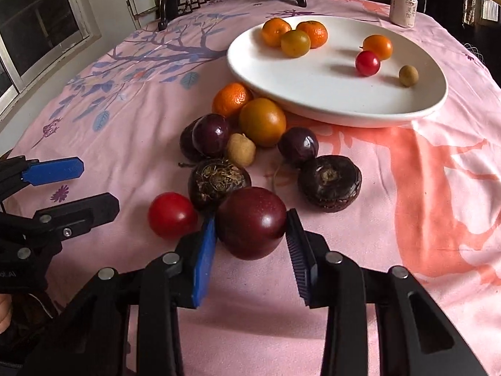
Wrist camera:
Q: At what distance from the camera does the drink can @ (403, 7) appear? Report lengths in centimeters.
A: Around 32.7 centimeters.
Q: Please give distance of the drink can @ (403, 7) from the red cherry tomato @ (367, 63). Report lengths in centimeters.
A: Just about 33.2 centimeters.
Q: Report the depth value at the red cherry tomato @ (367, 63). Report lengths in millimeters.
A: The red cherry tomato @ (367, 63) sits about 205 millimeters away.
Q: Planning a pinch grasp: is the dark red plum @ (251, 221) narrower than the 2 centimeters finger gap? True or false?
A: False
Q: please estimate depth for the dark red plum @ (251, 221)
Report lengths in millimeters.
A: It's about 104 millimeters away.
